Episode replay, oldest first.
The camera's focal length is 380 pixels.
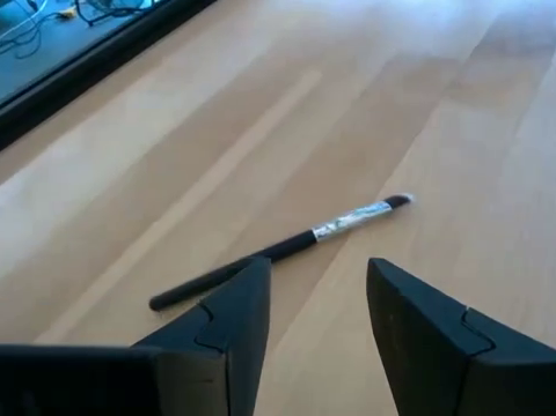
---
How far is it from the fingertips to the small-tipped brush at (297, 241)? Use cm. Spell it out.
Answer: seven centimetres
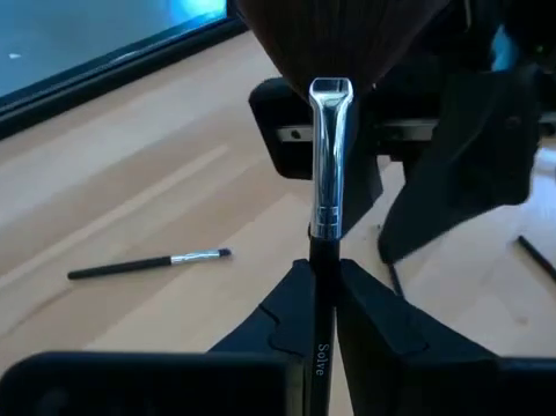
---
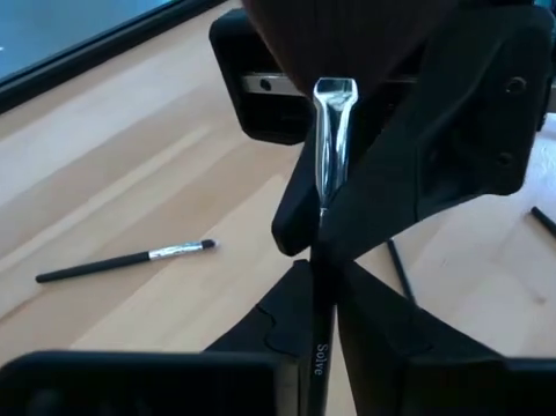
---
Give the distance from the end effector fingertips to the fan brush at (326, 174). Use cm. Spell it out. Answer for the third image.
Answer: three centimetres
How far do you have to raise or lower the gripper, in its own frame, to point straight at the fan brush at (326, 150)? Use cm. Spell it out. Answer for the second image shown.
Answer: up four centimetres
